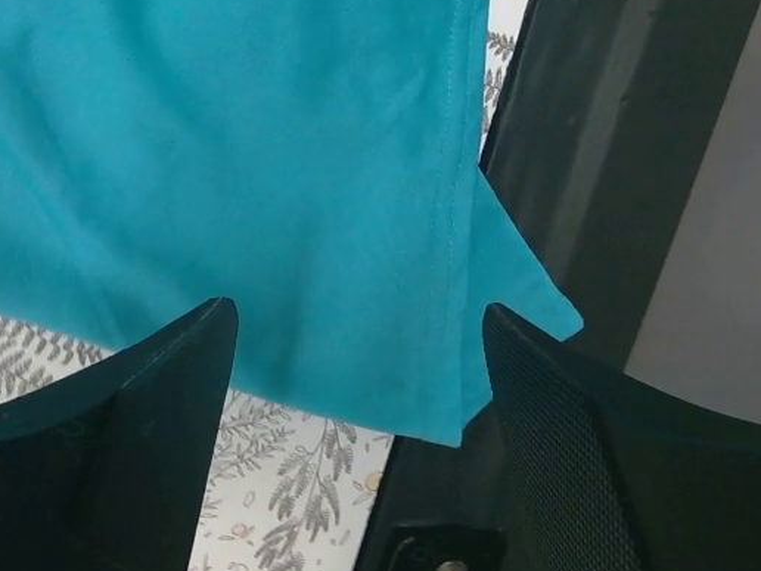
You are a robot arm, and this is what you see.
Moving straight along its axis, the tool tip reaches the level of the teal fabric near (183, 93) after 0.09 m.
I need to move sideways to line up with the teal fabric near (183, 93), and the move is 0.06 m to the left.
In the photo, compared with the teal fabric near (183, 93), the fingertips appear lower.
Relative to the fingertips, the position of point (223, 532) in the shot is lower.
